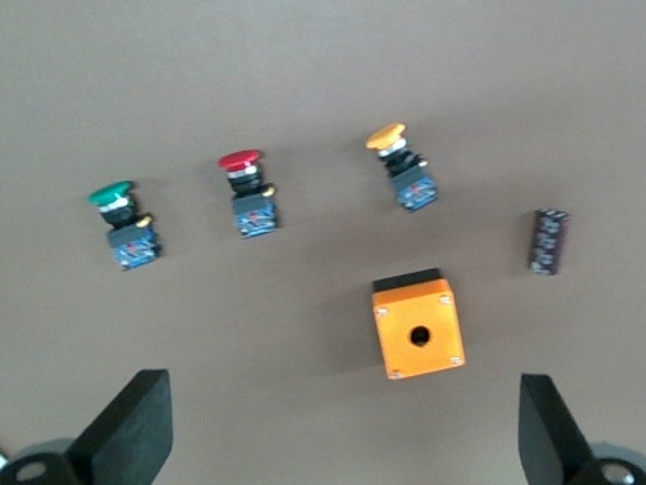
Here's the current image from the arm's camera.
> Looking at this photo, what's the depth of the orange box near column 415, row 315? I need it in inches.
The orange box near column 415, row 315 sits about 21.8 inches away.
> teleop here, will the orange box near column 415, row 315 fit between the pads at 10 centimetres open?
yes
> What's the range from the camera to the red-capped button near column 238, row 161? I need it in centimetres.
54.8 centimetres, roughly.
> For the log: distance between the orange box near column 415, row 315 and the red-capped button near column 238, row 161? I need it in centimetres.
Estimated: 21.7 centimetres.
